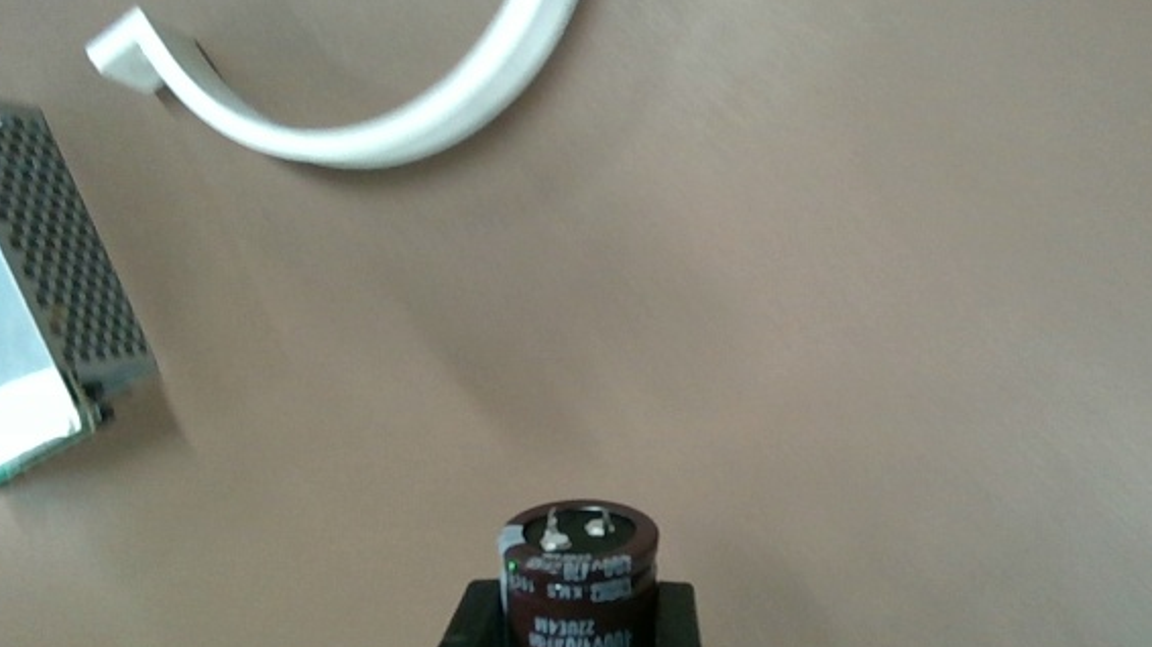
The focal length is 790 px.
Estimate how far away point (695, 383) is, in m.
0.242
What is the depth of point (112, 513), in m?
0.309
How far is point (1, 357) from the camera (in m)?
0.262
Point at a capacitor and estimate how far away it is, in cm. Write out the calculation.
Position in the image: (577, 556)
Edges: (509, 643), (654, 643)
Size in the image = 654 - 509 = 145 px
Actual size: about 2.6 cm
Depth = focal length * actual size / size in the image = 790 * 2.6 / 145 = 14.2 cm
